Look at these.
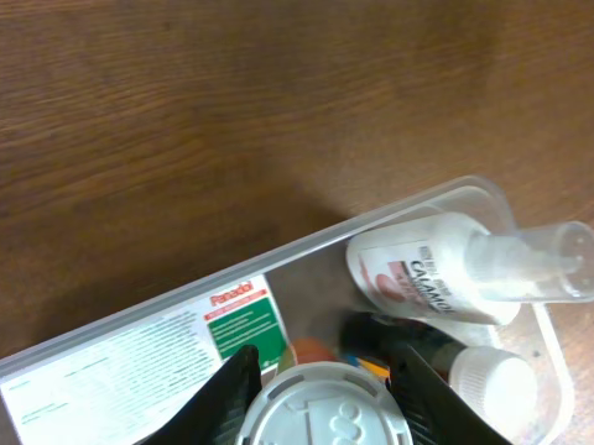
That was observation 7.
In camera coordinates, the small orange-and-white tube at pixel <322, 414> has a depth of 81 mm.
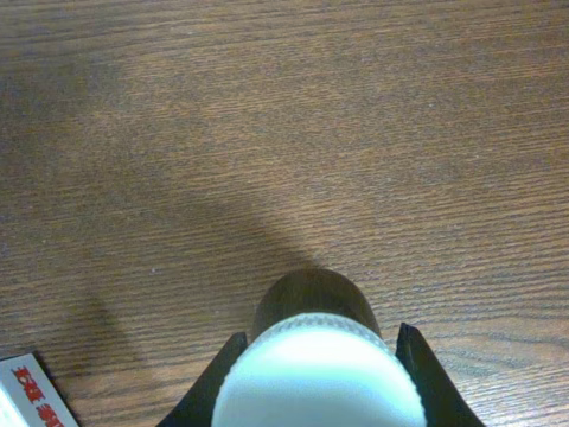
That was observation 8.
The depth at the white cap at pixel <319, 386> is 57 mm.
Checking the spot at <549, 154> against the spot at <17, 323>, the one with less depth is the spot at <17, 323>.
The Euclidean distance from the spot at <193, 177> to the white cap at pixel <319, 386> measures 131 mm.
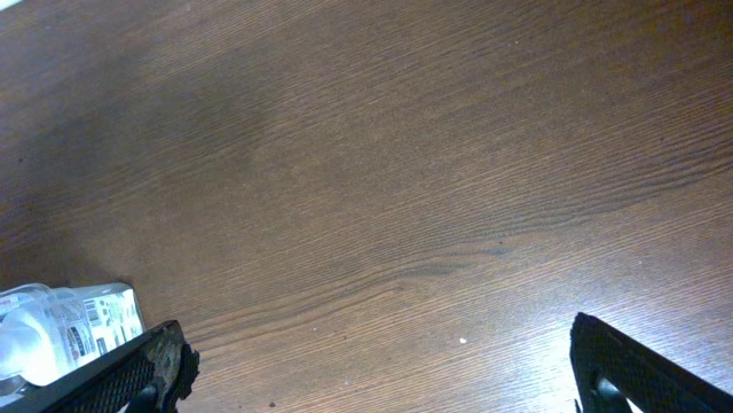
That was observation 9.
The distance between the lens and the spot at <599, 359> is 76 mm.
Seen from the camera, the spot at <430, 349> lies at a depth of 324 mm.
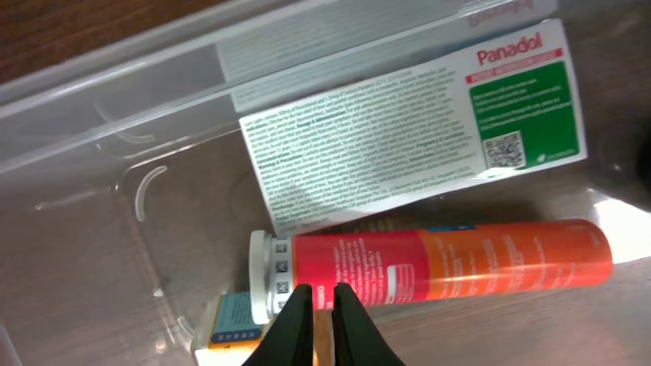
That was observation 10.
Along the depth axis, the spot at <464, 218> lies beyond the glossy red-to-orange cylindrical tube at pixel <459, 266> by 36 mm.
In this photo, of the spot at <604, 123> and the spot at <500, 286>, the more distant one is the spot at <604, 123>.
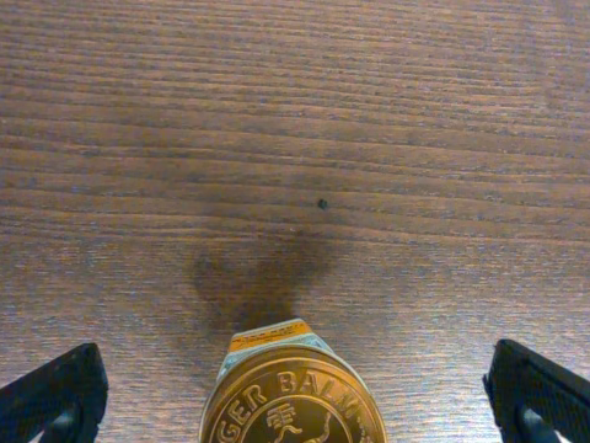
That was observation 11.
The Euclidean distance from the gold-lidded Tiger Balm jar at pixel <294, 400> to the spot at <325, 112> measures 100 mm.
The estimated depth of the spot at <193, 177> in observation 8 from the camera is 172 mm.
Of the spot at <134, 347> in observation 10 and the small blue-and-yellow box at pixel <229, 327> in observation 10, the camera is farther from the spot at <134, 347> in observation 10.
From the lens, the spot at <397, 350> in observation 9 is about 327 mm away.
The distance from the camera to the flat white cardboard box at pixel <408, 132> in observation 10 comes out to 120 mm.
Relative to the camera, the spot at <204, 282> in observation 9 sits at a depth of 352 mm.
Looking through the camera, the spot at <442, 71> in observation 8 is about 189 mm away.
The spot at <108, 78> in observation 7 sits 233 mm from the camera.
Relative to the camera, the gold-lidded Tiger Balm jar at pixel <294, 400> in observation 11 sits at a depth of 82 mm.
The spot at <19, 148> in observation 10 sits 88 mm from the camera.
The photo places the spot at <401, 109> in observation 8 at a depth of 183 mm.
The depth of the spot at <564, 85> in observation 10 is 114 mm.
